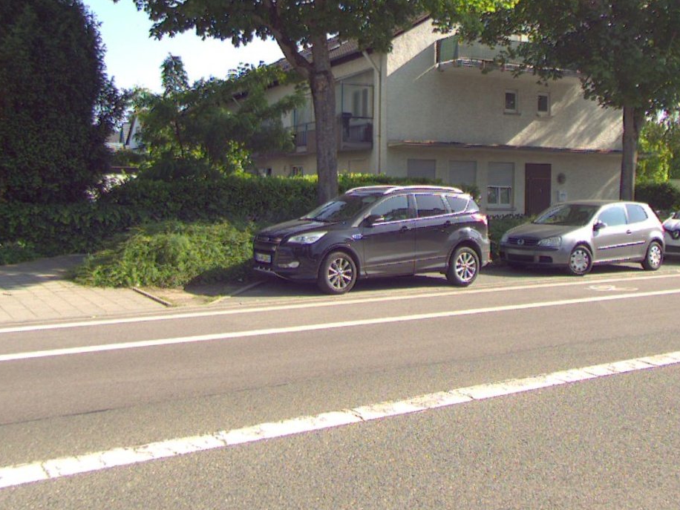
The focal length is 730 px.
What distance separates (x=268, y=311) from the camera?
950 centimetres

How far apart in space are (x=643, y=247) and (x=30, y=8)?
1388 centimetres

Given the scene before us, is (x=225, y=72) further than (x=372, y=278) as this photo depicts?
Yes

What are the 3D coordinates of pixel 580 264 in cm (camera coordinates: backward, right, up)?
(-1512, 478, -16)

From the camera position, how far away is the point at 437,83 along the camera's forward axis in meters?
27.0

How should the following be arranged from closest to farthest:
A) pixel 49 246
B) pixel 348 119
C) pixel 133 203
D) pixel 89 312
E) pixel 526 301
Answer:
pixel 89 312 < pixel 526 301 < pixel 49 246 < pixel 133 203 < pixel 348 119

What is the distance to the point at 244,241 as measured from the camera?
1346 cm

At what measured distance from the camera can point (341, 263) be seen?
38.9ft

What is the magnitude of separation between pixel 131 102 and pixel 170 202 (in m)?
3.30

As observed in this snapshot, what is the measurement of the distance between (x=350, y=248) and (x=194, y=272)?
8.92 feet

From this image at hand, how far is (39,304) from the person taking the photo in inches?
376

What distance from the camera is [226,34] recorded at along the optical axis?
1589cm

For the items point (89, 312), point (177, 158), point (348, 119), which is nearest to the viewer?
point (89, 312)

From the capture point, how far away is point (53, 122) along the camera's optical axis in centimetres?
1468

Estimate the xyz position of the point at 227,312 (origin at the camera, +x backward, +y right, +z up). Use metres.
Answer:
(-9.20, -1.43, -0.68)

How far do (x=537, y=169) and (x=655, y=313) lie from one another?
69.0 feet

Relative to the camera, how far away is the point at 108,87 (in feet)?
51.5

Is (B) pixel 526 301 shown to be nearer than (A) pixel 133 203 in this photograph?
Yes

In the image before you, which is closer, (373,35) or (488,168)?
(373,35)

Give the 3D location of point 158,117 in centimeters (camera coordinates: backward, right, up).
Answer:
(-1846, -471, 341)

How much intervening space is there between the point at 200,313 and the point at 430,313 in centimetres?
284

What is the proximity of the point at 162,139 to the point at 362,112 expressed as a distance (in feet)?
33.9

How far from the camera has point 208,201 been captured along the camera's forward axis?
1722 centimetres
